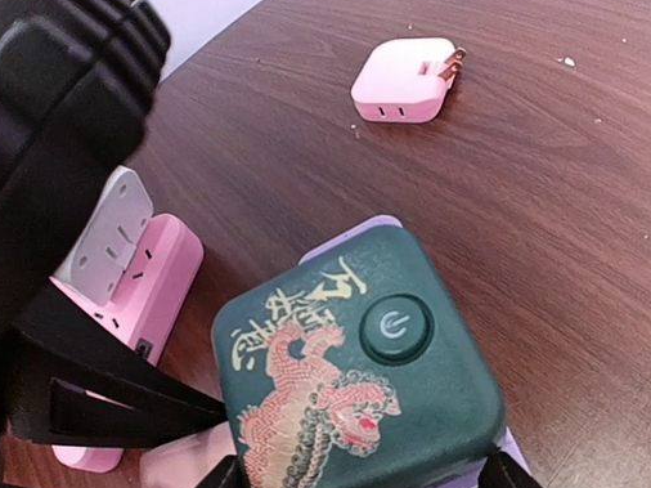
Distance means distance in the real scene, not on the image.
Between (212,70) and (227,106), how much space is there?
8.2cm

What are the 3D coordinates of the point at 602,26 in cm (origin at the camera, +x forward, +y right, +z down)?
(22.7, 18.5, -14.9)

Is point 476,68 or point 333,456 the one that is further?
point 476,68

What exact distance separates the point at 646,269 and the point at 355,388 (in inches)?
5.68

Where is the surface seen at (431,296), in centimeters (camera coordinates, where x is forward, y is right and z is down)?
(8.7, 2.2, 1.1)

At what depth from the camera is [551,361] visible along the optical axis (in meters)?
0.148

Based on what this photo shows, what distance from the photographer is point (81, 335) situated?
9.4 cm

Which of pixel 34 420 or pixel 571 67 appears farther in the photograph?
pixel 571 67

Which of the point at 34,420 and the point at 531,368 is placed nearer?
the point at 34,420

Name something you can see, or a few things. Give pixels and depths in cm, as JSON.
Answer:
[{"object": "loose pink adapter", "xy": [405, 81], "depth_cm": 24.2}]

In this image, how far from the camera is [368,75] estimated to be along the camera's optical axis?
0.847ft

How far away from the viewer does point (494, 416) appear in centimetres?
7.1

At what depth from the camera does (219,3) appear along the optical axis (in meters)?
0.435

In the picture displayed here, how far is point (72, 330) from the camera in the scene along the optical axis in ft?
0.304

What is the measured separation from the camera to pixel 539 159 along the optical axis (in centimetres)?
19.7

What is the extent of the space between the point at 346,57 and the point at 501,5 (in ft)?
0.415

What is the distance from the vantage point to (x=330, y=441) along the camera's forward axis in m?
0.078

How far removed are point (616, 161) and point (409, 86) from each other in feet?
0.402
